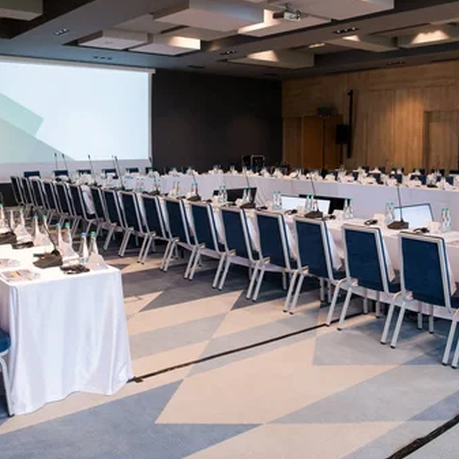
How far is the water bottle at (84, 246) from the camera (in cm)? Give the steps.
Edge pixels: (84, 232), (84, 264)
Physical size ≈ 22.3 cm
Size in pixels = 264 - 232 = 32 px
Focal length ≈ 580 px
Distance = focal length · physical size / size in pixels = 580 · 22.3 / 32 = 404.2 cm
